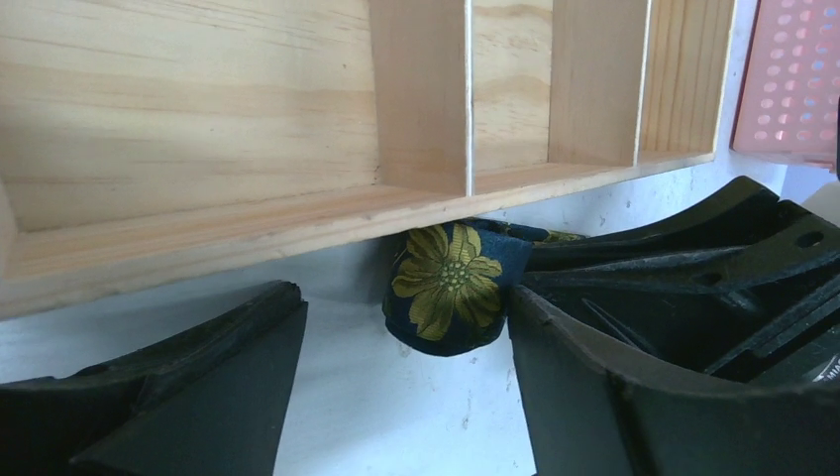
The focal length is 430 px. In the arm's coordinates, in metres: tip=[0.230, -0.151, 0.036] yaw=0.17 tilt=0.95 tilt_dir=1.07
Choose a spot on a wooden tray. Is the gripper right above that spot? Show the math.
Wooden tray: pixel (211, 149)
Spot straight below the gripper: (402, 292)
Error right in the image ≈ -0.053 m
Error up in the image ≈ 0.048 m
Image right, in the arm's axes = (cos(yaw), sin(yaw)) = (cos(0.17), sin(0.17)) = (0.986, 0.169)
Image up, in the arm's axes = (-sin(yaw), cos(yaw)) = (-0.169, 0.986)
Move = error right × image right + error up × image up = -0.053 × (0.986, 0.169) + 0.048 × (-0.169, 0.986) = (-0.060, 0.038) m
Target = tip + move = (0.230, -0.151) + (-0.060, 0.038) = (0.170, -0.113) m
Distance to move = √((-0.060)² + 0.038²) = 0.071 m
Lined up (within 0.02 m)? 0.071 ≥ 0.02, so no
